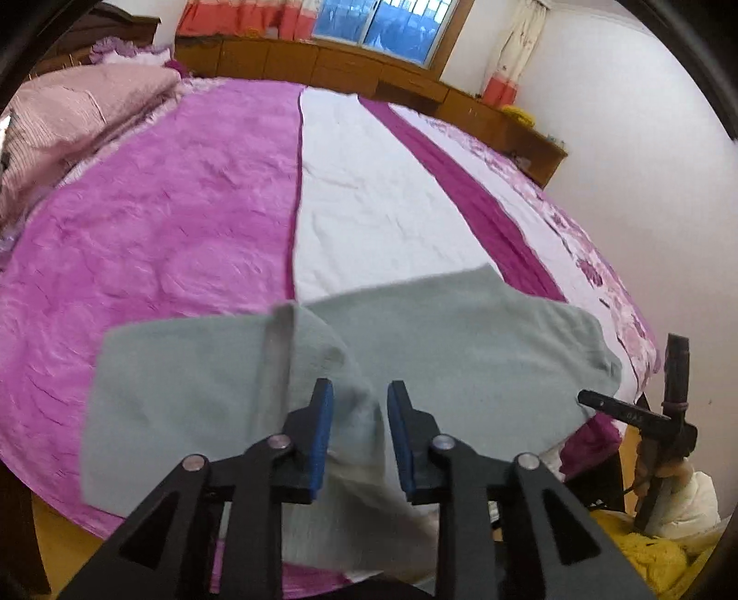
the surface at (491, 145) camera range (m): 1.977
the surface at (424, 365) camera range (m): 0.230
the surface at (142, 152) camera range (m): 0.340
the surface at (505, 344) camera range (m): 0.275
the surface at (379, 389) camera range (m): 0.203
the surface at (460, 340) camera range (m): 0.258
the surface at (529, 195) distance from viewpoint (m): 0.775
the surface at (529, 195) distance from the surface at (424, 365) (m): 0.889
